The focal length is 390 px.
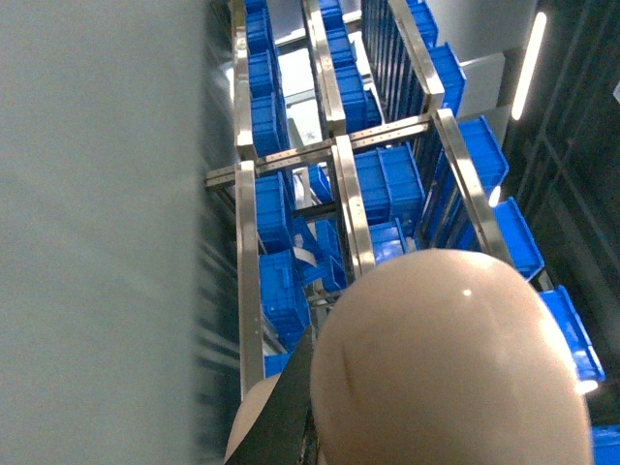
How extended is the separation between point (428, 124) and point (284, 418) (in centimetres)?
221.8

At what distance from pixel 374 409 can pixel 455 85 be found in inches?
92.20

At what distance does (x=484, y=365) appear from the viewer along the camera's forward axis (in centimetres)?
6.8

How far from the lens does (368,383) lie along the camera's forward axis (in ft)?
0.237

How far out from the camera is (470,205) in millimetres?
1726

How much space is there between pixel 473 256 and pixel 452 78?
2336mm

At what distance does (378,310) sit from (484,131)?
6.785 feet

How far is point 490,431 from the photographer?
0.065 meters

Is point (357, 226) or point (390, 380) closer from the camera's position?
point (390, 380)

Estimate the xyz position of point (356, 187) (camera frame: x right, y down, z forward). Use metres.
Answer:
(0.181, -0.274, 1.899)

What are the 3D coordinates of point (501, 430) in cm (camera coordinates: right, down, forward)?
(3.1, 3.1, 6.5)

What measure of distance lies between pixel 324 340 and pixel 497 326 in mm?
34

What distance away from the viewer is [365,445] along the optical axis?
0.071 meters

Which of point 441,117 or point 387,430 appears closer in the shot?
point 387,430

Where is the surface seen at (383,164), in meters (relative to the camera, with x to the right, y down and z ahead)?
(0.327, -0.405, 1.982)

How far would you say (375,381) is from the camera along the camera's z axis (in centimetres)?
7.2

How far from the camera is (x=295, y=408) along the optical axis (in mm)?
78

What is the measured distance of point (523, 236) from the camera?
1.666m

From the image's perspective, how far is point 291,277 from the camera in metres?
1.898

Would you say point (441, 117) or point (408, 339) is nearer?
point (408, 339)
